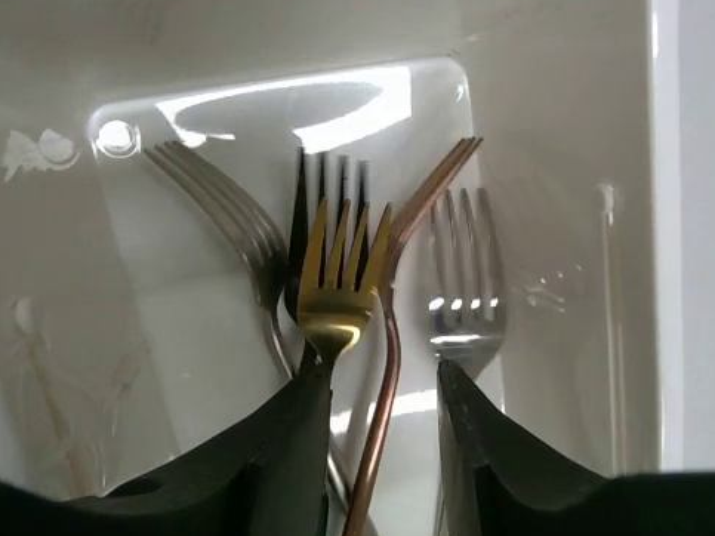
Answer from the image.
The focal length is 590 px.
A string stretched from the copper fork at <390, 310> to the gold fork at <330, 295> would measure 36mm.
A string stretched from point <524, 464> to point <179, 199> would measure 142mm.
A string stretched from point <530, 148> to point <258, 243> would measure 88mm.
A string stretched from point <629, 356> to point <262, 240> would measure 113mm.
Comparing the gold fork at <330, 295> and point <700, 222>, the smaller distance from the camera belongs to the gold fork at <330, 295>.
The camera is separated from the copper fork at <390, 310> by 204mm.
